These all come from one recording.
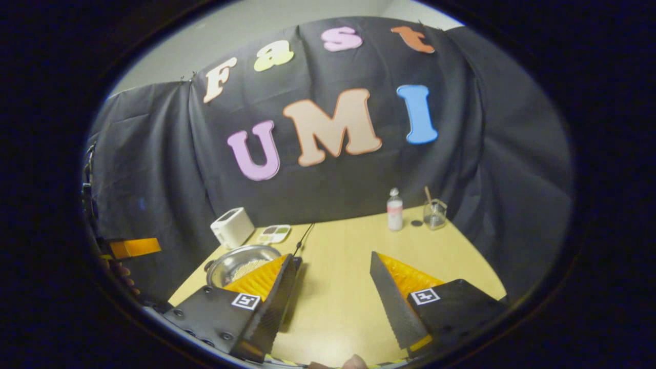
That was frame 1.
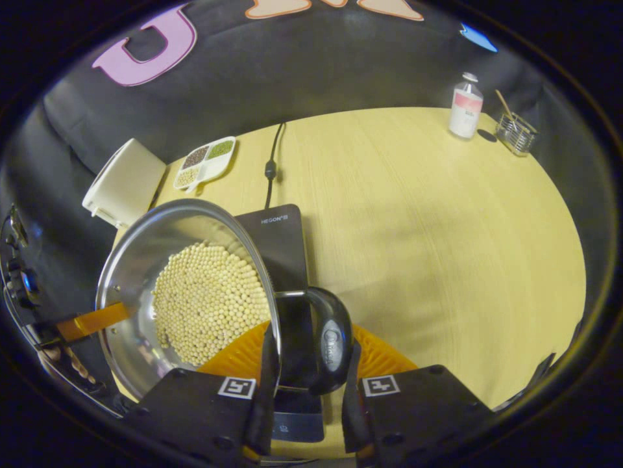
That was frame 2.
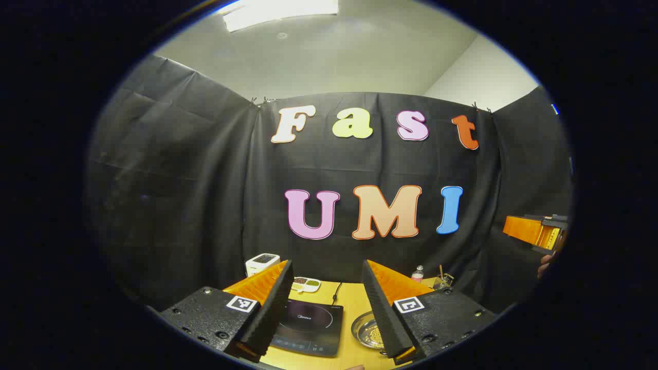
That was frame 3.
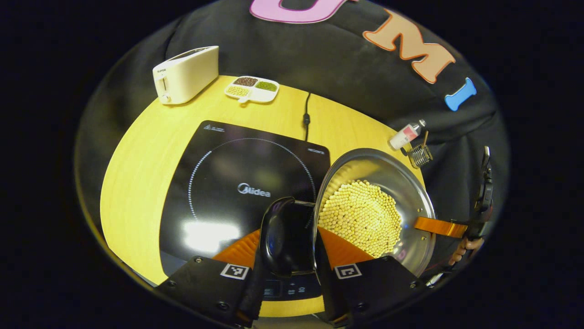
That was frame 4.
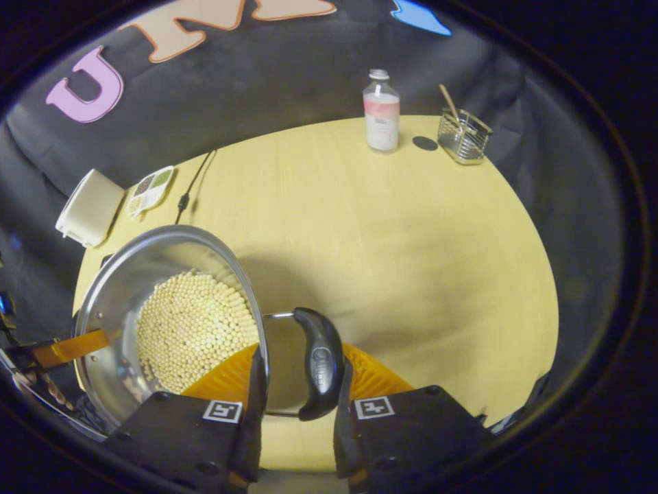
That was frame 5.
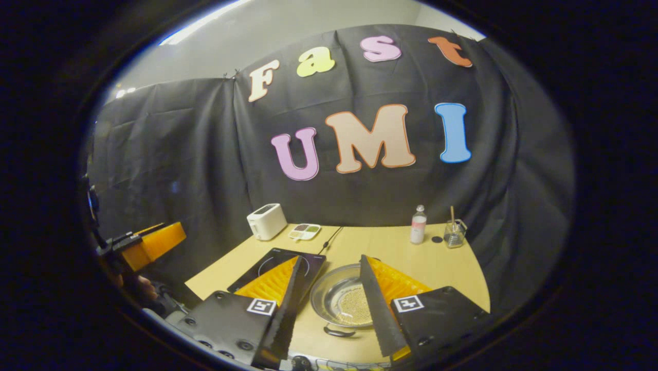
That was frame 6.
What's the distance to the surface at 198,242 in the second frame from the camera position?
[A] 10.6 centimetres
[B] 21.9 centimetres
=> B
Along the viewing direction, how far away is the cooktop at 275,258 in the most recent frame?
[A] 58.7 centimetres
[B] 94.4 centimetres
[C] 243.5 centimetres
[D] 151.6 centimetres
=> A
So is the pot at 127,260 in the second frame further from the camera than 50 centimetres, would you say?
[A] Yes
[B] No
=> B
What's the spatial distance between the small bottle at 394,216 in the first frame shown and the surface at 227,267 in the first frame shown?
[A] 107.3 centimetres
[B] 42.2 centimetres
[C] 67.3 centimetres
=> C
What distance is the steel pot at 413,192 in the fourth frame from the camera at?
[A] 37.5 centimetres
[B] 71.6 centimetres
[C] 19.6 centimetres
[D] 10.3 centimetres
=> C
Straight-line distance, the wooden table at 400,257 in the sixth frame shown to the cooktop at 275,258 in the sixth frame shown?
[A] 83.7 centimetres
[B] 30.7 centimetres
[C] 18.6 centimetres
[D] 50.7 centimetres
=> D
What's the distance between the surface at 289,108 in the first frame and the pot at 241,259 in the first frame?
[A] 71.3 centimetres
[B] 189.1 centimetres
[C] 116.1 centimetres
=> A
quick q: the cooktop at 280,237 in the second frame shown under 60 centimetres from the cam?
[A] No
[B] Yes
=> B
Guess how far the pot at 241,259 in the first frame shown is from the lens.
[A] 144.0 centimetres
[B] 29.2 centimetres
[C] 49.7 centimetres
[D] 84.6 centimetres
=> C
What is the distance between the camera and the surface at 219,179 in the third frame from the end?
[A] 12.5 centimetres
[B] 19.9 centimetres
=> B
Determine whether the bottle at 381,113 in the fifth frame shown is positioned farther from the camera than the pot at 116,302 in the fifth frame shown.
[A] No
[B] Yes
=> B
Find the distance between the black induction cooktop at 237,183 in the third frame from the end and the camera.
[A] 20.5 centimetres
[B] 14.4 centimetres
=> A
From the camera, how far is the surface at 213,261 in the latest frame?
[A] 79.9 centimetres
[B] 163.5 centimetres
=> A
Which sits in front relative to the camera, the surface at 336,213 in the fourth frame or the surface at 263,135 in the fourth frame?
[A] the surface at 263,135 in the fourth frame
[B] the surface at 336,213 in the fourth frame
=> B
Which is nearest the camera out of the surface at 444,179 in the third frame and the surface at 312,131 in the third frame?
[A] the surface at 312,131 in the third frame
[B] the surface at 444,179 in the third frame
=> B
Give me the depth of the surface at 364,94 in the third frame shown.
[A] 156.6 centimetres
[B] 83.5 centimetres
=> B
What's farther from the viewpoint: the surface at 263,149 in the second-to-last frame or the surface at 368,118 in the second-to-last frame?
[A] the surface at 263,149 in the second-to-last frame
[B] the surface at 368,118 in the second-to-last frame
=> A
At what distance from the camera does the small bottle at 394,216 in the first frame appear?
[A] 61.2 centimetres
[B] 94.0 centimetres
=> A
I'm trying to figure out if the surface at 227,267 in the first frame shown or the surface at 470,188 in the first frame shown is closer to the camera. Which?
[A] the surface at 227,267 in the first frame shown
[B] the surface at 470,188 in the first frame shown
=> A
